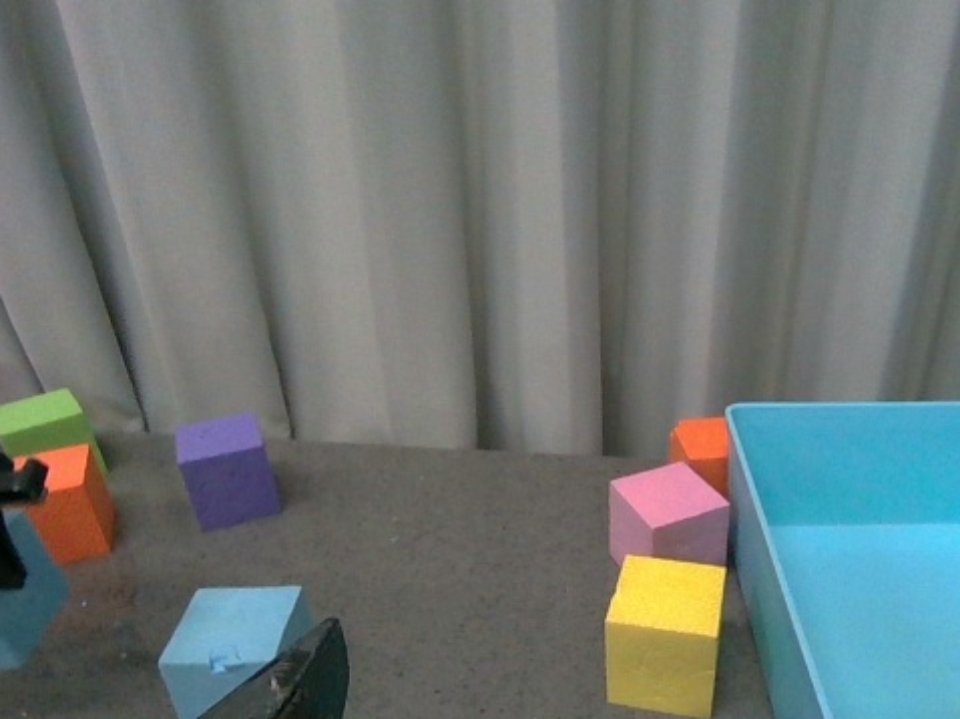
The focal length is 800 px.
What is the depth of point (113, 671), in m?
0.476
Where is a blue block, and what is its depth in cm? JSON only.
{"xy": [233, 631], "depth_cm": 41.7}
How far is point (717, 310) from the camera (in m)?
0.637
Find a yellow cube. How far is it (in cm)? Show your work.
Location: (665, 607)
Opposite edges: (653, 710), (670, 560)
Size in pixels = √((670 − 653)² + (710 − 560)²) = 151 px
Physical size ≈ 8.3 cm
Distance = focal length × physical size / size in pixels = 800 × 8.3 / 151 = 44.0 cm
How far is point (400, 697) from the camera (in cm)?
45.6
